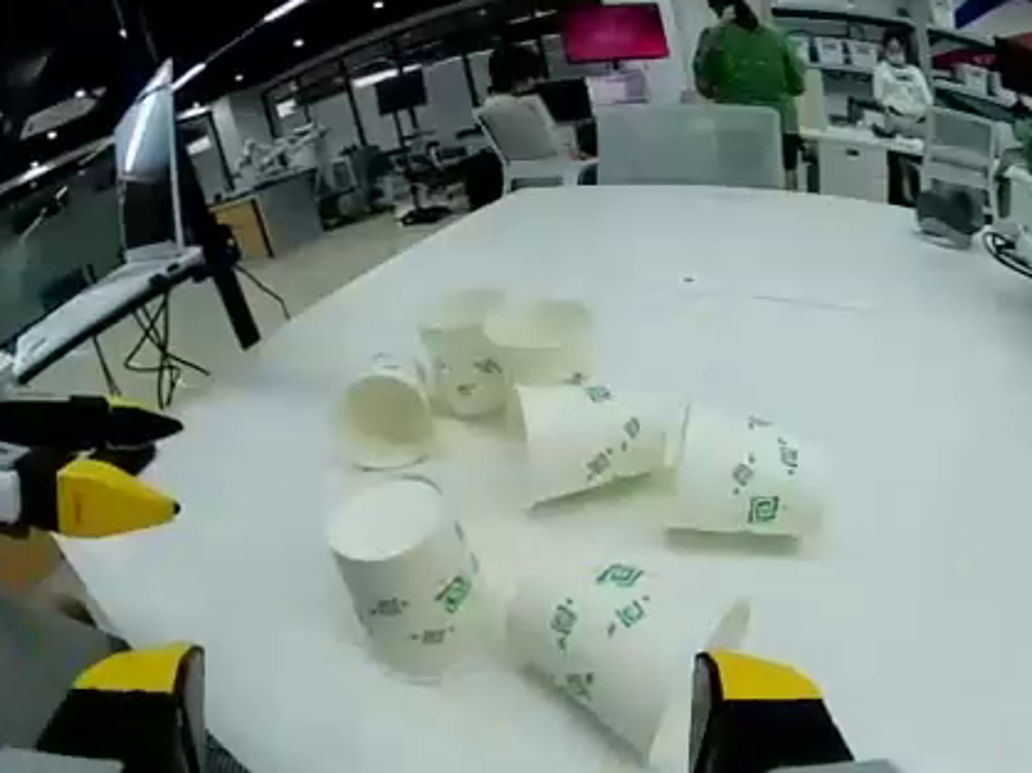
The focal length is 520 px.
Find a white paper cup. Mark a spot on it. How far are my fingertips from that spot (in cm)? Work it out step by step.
Where the fingertips would meet: pixel (487, 617), depth ≈ 12.8 cm
White paper cup: pixel (406, 561), depth ≈ 19.5 cm
Ahead = object depth - fingertip depth = 19.5 - 12.8 = 6.7 cm
Right of the fingertips ≈ -2.6 cm
Down from the fingertips ≈ 0.5 cm
Total distance = √(ahead² + right² + down²) = √(6.7² + (-2.6)² + 0.5²) = 7.2 cm
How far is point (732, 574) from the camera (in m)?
0.231
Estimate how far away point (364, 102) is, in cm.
473.9
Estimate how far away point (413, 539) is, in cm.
20.0
